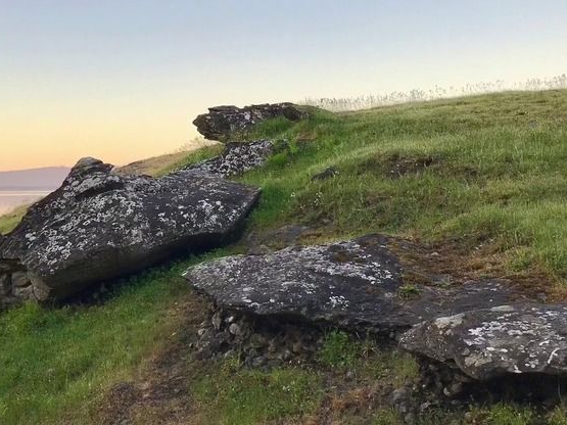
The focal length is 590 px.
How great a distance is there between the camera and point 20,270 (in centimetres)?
1273

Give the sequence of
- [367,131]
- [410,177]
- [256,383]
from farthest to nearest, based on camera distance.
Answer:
[367,131], [410,177], [256,383]

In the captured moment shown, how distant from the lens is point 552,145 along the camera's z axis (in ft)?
51.1

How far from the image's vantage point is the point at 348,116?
24.9m

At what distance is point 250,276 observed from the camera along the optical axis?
921cm

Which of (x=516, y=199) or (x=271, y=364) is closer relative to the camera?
(x=271, y=364)

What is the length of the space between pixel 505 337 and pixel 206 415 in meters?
3.87

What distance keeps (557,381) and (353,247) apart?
14.0 feet

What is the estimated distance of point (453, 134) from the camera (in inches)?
740

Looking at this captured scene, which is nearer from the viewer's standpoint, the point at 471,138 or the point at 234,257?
the point at 234,257

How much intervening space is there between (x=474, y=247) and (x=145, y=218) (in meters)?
6.51

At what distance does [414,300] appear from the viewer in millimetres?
8197

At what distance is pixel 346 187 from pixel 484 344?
8.45m

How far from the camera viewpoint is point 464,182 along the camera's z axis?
13.7 metres

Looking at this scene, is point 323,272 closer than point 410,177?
Yes

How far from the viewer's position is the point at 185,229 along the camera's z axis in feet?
40.7

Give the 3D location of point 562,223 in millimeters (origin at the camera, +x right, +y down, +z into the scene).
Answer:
(4701, 181, 10170)

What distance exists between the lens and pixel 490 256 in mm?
9534

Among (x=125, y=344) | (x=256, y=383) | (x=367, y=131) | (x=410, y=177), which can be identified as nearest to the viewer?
(x=256, y=383)

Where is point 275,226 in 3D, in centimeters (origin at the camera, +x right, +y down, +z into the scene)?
(-19, 32, 1343)

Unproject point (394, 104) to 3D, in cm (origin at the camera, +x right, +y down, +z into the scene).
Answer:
(587, -570, 3138)

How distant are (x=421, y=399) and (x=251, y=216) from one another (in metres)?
8.02

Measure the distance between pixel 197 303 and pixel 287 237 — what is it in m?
2.83
